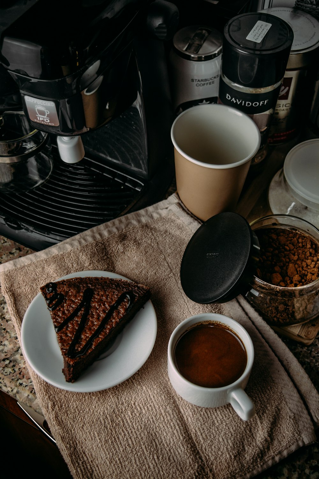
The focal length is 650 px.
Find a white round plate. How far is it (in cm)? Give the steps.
Location: (108, 361)
Opposite edges: (21, 344), (152, 347)
Apparent size = sqrt((152 - 21)^2 + (347 - 344)^2) = 131 px
Physical size: about 13.4 cm
Distance from the camera = focal length * physical size / apparent size = 650 * 13.4 / 131 = 66.5 cm
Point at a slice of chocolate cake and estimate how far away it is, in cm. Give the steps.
Location: (90, 316)
Opposite edges: (62, 369), (122, 279)
Apparent size = sqrt((122 - 62)^2 + (369 - 279)^2) = 108 px
Physical size: about 11.3 cm
Distance from the camera = focal length * physical size / apparent size = 650 * 11.3 / 108 = 68.0 cm
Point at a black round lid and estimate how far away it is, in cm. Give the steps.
Location: (219, 259)
Opposite edges: (197, 302), (241, 216)
Apparent size = sqrt((241 - 197)^2 + (302 - 216)^2) = 97 px
Physical size: about 10.2 cm
Distance from the camera = focal length * physical size / apparent size = 650 * 10.2 / 97 = 68.4 cm
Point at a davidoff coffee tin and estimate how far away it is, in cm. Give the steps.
Location: (254, 67)
Opposite edges: (252, 163), (258, 12)
Apparent size = sqrt((258 - 252)^2 + (163 - 12)^2) = 151 px
Physical size: about 15.8 cm
Distance from the camera = focal length * physical size / apparent size = 650 * 15.8 / 151 = 68.0 cm
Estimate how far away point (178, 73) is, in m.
0.744
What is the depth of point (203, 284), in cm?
68.1
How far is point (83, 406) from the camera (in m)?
0.642
